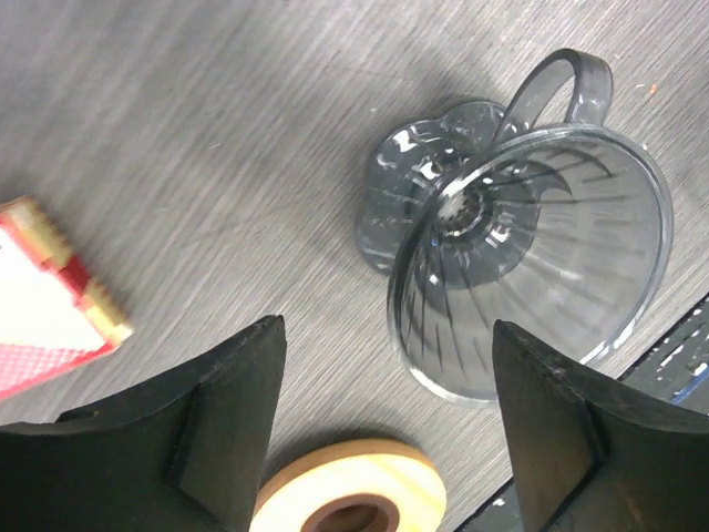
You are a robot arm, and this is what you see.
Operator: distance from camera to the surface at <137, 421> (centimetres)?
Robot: 6.9 centimeters
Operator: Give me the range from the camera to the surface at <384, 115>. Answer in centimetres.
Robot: 20.2 centimeters
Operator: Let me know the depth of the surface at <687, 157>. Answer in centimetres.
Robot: 24.3 centimeters
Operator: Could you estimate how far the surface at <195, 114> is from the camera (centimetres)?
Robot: 18.8 centimeters
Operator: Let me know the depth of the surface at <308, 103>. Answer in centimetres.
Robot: 19.4 centimeters
